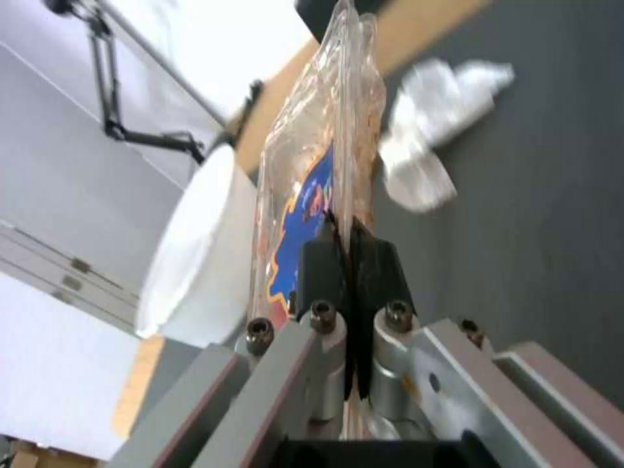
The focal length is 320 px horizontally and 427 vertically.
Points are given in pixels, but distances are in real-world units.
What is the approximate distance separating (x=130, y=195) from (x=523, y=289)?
1.25 m

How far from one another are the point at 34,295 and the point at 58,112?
1.647ft

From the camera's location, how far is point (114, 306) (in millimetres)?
972

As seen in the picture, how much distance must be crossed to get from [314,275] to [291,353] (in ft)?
0.11

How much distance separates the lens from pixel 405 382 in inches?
3.49

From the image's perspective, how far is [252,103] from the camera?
0.89 m

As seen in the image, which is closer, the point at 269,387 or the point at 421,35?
the point at 269,387

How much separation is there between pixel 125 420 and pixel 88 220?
0.62m

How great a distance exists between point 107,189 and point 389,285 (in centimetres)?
124.4

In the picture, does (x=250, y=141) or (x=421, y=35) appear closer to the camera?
(x=421, y=35)

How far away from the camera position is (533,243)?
0.20m

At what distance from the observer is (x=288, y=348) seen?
0.08 m

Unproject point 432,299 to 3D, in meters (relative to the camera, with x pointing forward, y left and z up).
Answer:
(0.240, -0.090, -0.036)

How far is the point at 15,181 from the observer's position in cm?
91.0

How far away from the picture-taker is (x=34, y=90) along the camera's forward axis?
1021 mm

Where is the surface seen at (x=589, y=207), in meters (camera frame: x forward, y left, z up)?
(0.189, -0.166, 0.013)

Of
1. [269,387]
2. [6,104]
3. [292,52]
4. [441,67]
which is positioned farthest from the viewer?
[6,104]

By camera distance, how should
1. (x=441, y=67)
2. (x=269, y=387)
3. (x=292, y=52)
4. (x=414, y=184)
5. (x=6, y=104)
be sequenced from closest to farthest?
(x=269, y=387) → (x=414, y=184) → (x=441, y=67) → (x=292, y=52) → (x=6, y=104)

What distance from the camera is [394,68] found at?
41.2 cm

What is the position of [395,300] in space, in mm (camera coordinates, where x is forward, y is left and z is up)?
(98, -25, -15)

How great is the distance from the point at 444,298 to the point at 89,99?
127.4 cm

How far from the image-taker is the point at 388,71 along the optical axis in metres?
0.42

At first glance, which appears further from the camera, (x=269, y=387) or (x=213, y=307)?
(x=213, y=307)
